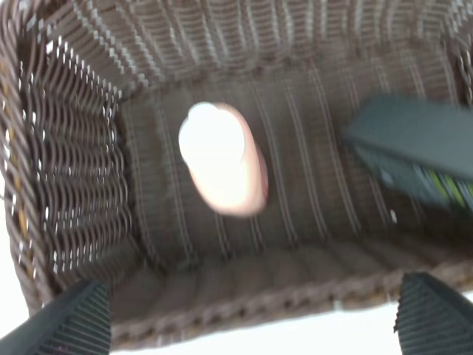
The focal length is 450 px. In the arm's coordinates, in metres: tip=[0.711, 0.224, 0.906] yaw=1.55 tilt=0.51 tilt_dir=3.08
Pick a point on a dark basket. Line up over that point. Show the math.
Dark basket: pixel (102, 78)
Going straight down, the gripper lands at: (238, 254)
Gap right in the image ≈ -0.085 m
Gap up in the image ≈ 0.112 m
Image right, in the arm's axes = (cos(yaw), sin(yaw)) = (cos(1.55), sin(1.55)) = (0.021, 1.000)
Image up, in the arm's axes = (-sin(yaw), cos(yaw)) = (-1.000, 0.021)
Move = gap right × image right + gap up × image up = -0.085 × (0.021, 1.000) + 0.112 × (-1.000, 0.021) = (-0.114, -0.083) m
Target = tip + move = (0.711, 0.224) + (-0.114, -0.083) = (0.597, 0.141) m
Distance to move = √((-0.114)² + (-0.083)²) = 0.141 m
Lined up to begin with (within 0.02 m)? 0.141 ≥ 0.02, so no
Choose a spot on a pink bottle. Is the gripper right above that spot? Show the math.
Pink bottle: pixel (222, 157)
Going straight down, the gripper lands at: (238, 254)
Gap right in the image ≈ -0.009 m
Gap up in the image ≈ 0.046 m
Image right, in the arm's axes = (cos(yaw), sin(yaw)) = (cos(1.55), sin(1.55)) = (0.021, 1.000)
Image up, in the arm's axes = (-sin(yaw), cos(yaw)) = (-1.000, 0.021)
Move = gap right × image right + gap up × image up = -0.009 × (0.021, 1.000) + 0.046 × (-1.000, 0.021) = (-0.046, -0.008) m
Target = tip + move = (0.711, 0.224) + (-0.046, -0.008) = (0.665, 0.216) m
Distance to move = √((-0.046)² + (-0.008)²) = 0.047 m
Lined up (within 0.02 m)? 0.047 ≥ 0.02, so no
